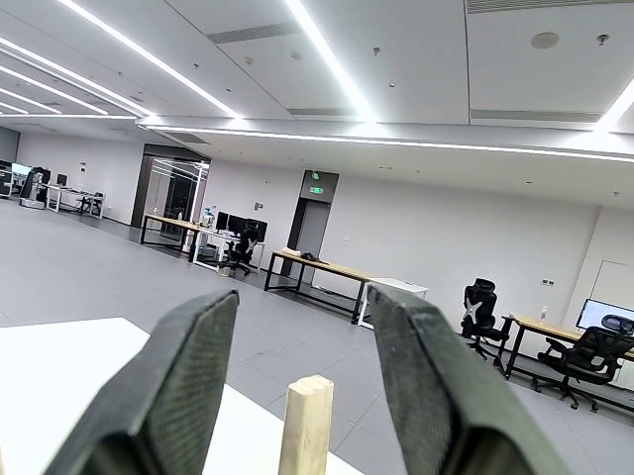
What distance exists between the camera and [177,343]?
2.57 inches

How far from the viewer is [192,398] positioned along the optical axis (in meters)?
0.07

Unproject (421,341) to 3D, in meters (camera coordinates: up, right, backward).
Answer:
(-0.017, 0.024, -0.065)

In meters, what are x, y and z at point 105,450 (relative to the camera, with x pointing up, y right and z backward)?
(-0.031, -0.034, -0.050)

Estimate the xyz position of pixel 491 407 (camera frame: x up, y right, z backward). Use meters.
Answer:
(-0.026, 0.033, -0.055)

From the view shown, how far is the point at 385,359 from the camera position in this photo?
8.4 centimetres

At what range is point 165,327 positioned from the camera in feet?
0.23

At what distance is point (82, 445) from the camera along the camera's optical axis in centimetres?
4.9

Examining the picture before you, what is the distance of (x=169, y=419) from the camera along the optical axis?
0.06 metres

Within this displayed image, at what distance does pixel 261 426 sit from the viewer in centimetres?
46.1

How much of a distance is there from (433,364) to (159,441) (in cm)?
5.5

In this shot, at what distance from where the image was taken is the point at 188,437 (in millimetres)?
65

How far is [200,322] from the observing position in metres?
0.07
